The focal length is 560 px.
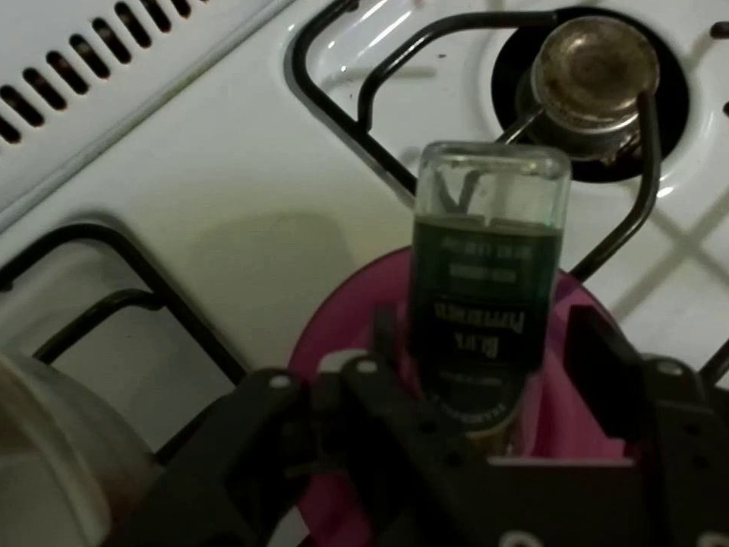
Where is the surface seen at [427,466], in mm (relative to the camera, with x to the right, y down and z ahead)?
(10, 30, 85)

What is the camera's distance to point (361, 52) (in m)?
0.291

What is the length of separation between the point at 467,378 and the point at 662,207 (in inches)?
7.23

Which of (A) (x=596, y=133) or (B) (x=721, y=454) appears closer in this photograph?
(B) (x=721, y=454)

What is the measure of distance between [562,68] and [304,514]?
234 mm

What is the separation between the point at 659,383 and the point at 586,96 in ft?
0.640

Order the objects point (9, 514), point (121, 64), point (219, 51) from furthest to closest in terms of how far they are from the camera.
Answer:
point (219, 51) > point (121, 64) > point (9, 514)

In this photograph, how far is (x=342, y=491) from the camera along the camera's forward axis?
0.179m

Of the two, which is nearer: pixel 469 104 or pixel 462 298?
pixel 462 298

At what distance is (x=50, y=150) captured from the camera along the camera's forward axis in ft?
0.775

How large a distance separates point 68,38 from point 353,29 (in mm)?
139

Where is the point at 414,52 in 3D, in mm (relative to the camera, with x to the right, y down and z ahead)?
(25, -112, 281)

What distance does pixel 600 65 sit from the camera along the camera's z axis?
27.4cm

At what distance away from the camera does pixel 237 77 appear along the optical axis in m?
0.279

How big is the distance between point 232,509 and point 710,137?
0.979ft

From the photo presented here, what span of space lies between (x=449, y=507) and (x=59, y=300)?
23.2 centimetres

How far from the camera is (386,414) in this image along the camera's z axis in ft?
0.324

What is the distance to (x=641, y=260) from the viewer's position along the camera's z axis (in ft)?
0.871

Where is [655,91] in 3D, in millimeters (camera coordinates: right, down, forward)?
(143, -89, 270)

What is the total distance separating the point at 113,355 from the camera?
0.807 feet

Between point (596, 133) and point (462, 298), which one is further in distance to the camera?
point (596, 133)

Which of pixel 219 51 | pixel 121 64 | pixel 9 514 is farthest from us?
pixel 219 51

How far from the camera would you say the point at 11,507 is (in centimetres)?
20.6
